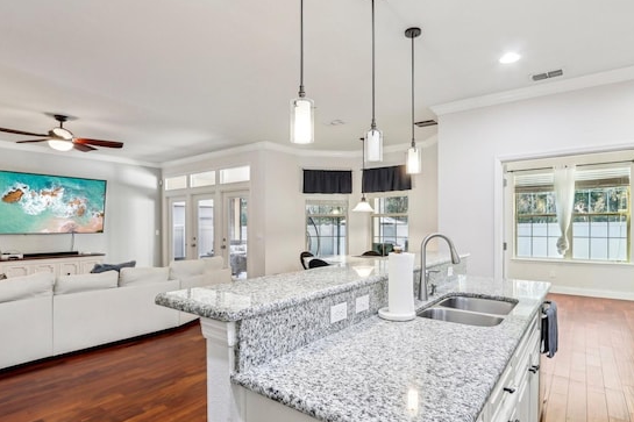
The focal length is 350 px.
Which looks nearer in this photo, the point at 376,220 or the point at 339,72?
the point at 339,72

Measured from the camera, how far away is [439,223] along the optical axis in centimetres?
431

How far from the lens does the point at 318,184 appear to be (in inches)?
276

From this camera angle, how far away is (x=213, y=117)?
16.5ft

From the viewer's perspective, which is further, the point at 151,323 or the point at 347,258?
the point at 151,323

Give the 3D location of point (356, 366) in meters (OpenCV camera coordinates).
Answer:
(0.13, 0.51, 1.13)

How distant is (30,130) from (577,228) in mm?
9373

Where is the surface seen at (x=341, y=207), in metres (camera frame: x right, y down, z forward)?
(0.51, -0.06, 7.23)

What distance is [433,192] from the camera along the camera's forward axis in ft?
20.1

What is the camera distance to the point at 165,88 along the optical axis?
13.0 feet

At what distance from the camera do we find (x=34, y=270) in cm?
627

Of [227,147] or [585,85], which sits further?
[227,147]

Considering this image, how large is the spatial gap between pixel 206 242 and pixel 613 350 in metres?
6.91

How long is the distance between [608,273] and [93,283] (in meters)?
7.64

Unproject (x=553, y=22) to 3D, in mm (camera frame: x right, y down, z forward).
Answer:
(1719, -1367, 2545)

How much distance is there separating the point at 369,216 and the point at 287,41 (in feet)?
15.4

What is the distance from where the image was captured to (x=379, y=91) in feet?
12.9

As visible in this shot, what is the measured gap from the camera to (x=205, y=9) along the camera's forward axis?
253cm

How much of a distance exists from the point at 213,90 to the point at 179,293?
10.4 ft

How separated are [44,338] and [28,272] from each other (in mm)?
3702

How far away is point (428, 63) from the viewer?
3.22 meters

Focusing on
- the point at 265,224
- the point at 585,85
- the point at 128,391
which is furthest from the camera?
the point at 265,224

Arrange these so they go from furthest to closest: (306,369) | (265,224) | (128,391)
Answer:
1. (265,224)
2. (128,391)
3. (306,369)
